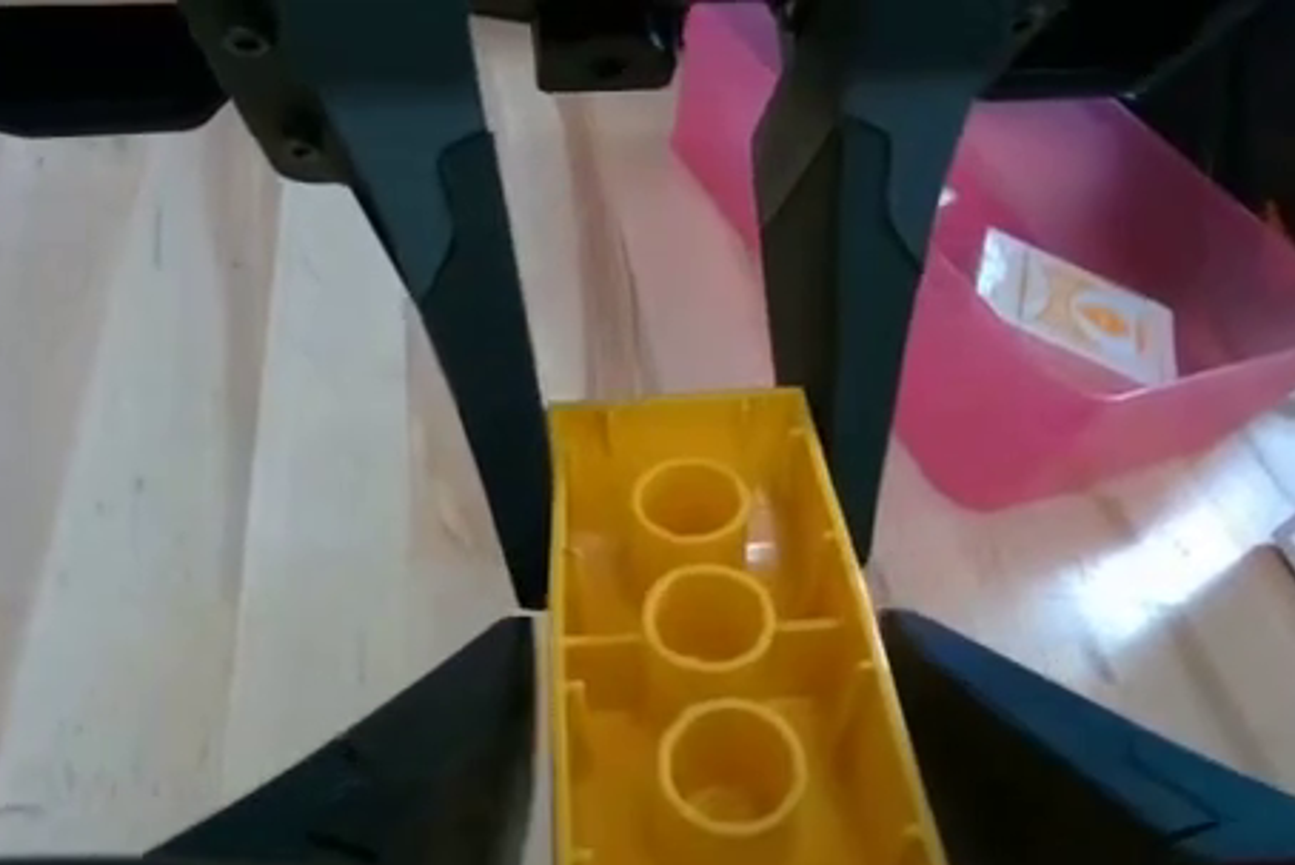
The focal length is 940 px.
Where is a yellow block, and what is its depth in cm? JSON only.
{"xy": [686, 823], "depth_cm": 7.5}
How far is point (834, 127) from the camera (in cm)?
10.9
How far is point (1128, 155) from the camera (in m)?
0.41
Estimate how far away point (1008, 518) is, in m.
0.33
